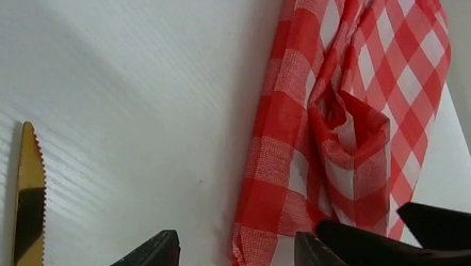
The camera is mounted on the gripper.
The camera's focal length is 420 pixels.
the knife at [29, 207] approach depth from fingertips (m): 0.021
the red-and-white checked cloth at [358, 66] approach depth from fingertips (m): 0.208
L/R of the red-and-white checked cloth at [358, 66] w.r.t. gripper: right
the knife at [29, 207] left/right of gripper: left
